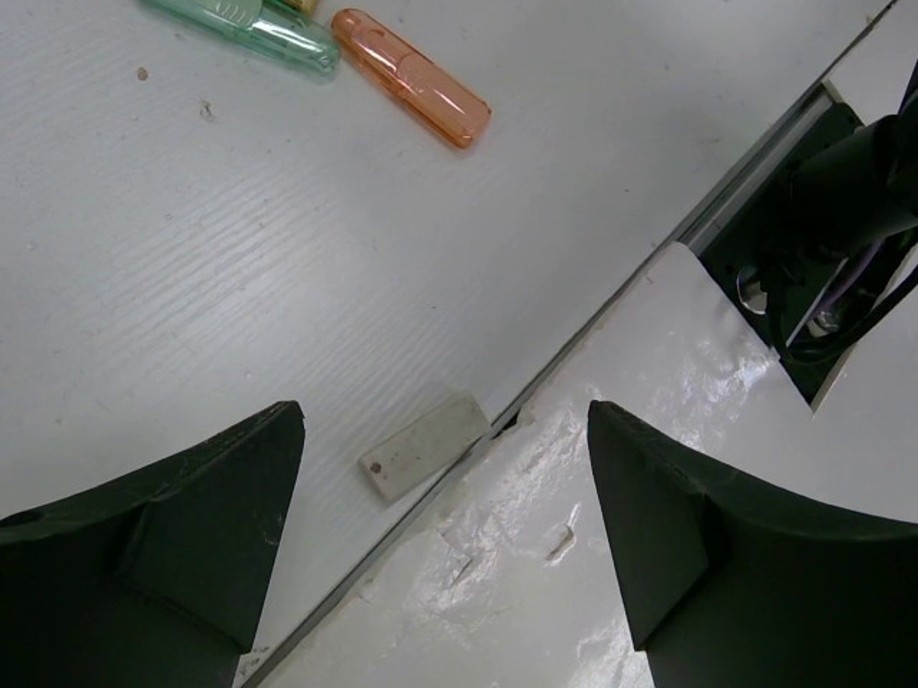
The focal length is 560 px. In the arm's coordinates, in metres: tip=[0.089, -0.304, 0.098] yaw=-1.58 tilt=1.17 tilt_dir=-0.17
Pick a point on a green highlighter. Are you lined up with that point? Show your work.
Green highlighter: at (273, 27)
Going straight down, the gripper lands at: (373, 443)
Offset right in the image ≈ -0.054 m
Offset up in the image ≈ 0.175 m
Image right, in the arm's axes = (cos(yaw), sin(yaw)) = (cos(-1.58), sin(-1.58)) = (-0.009, -1.000)
Image up, in the arm's axes = (-sin(yaw), cos(yaw)) = (1.000, -0.009)
Move = offset right × image right + offset up × image up = -0.054 × (-0.009, -1.000) + 0.175 × (1.000, -0.009) = (0.175, 0.052) m
New position = tip + move = (0.089, -0.304) + (0.175, 0.052) = (0.264, -0.252) m
Distance to move = √(0.175² + 0.052²) = 0.183 m
Lined up (within 0.02 m)? 0.183 ≥ 0.02, so no
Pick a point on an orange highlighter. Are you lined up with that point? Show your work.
Orange highlighter: at (416, 82)
Going straight down, the gripper lands at: (373, 443)
Offset right in the image ≈ 0.011 m
Offset up in the image ≈ 0.166 m
Image right, in the arm's axes = (cos(yaw), sin(yaw)) = (cos(-1.58), sin(-1.58)) = (-0.009, -1.000)
Image up, in the arm's axes = (-sin(yaw), cos(yaw)) = (1.000, -0.009)
Move = offset right × image right + offset up × image up = 0.011 × (-0.009, -1.000) + 0.166 × (1.000, -0.009) = (0.166, -0.012) m
New position = tip + move = (0.089, -0.304) + (0.166, -0.012) = (0.255, -0.316) m
Distance to move = √(0.166² + (-0.012)²) = 0.166 m
Lined up (within 0.02 m)? 0.166 ≥ 0.02, so no
